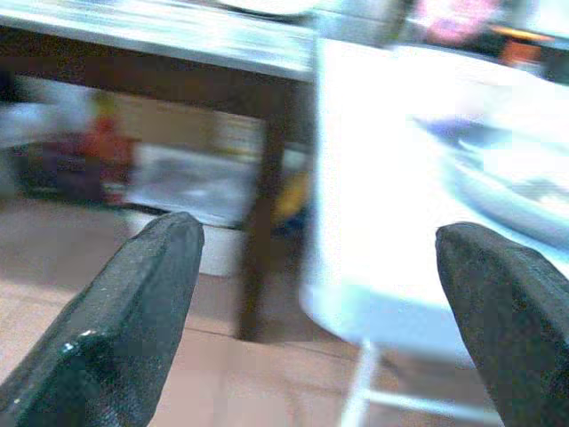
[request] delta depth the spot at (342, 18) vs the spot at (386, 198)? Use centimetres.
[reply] 78.6
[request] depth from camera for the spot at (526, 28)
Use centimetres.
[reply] 80.1
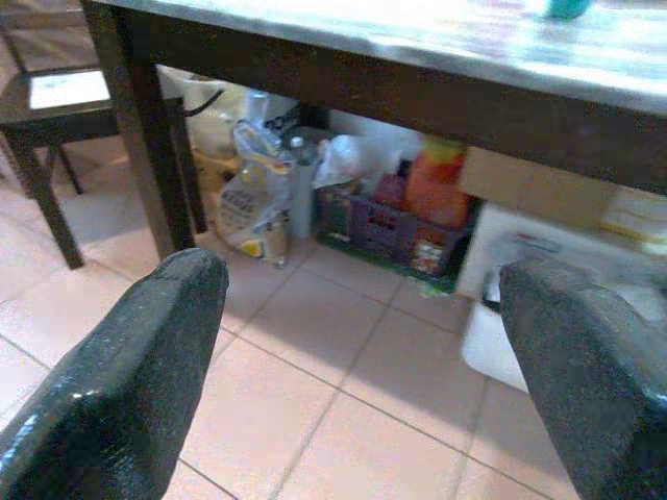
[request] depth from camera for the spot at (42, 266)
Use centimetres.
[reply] 113.3
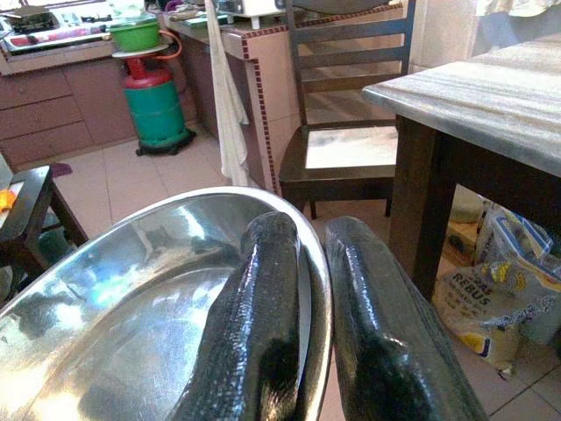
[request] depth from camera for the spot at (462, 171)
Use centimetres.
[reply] 42.8
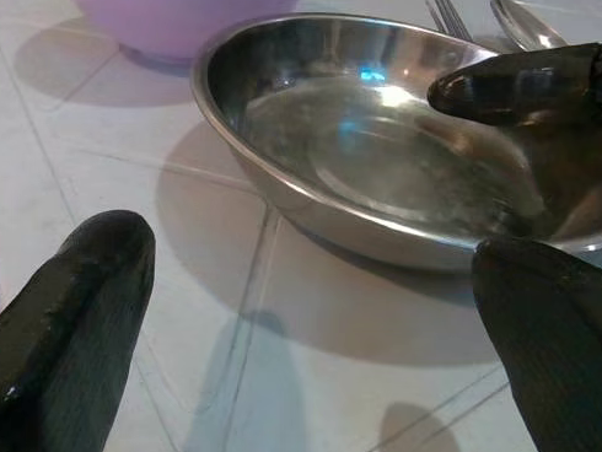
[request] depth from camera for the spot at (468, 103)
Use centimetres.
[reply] 22.1
